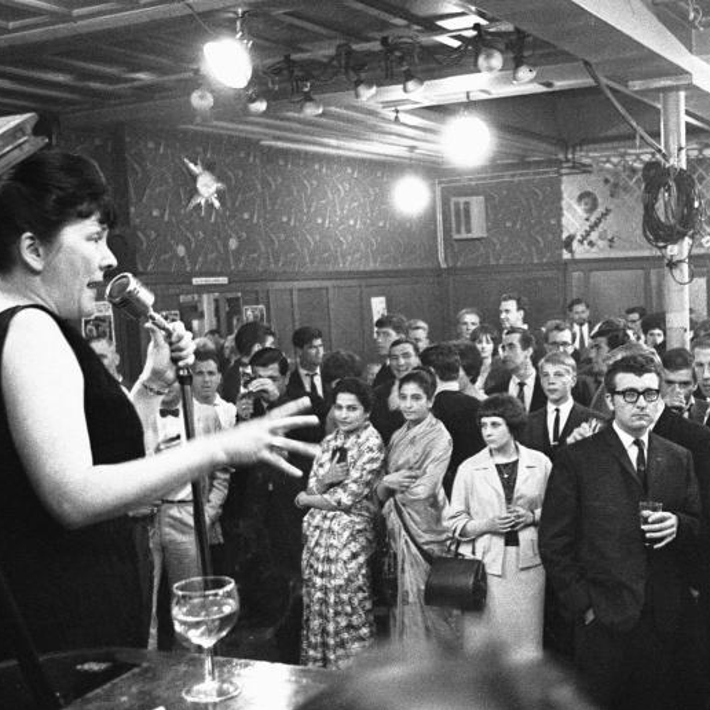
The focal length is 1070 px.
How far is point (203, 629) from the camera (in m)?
1.770
